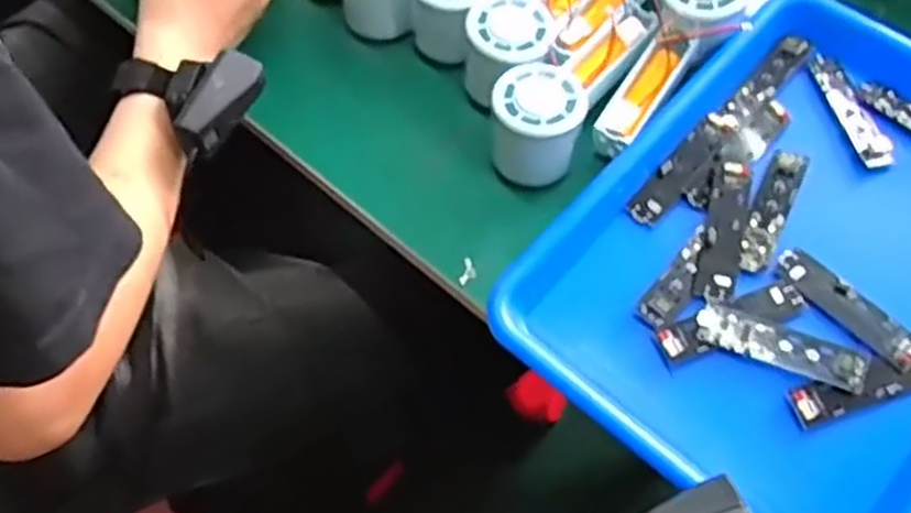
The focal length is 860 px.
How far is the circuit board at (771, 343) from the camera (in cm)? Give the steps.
Opposite edges: (695, 316), (865, 376)
Physical size ≈ 10.4 cm
Apparent size = sqrt((865 - 695)^2 + (376 - 316)^2) = 180 px
Distance from the camera = focal length * physical size / apparent size = 860 * 10.4 / 180 = 49.7 cm
